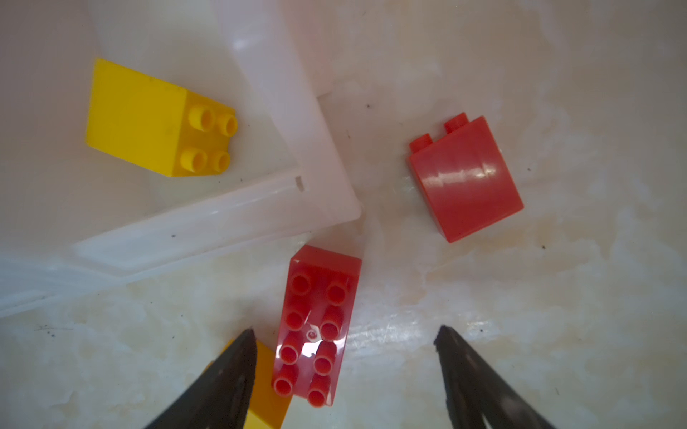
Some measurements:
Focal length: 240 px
If the small red square lego at (459, 168) is handed over to where the four-stud yellow brick at (156, 126) sits, which way does it travel in the image, left or right?
=> left
Told to pick the object farther left in the photo, which should the robot choose: the four-stud yellow brick at (156, 126) or the small red square lego at (459, 168)?
=> the four-stud yellow brick
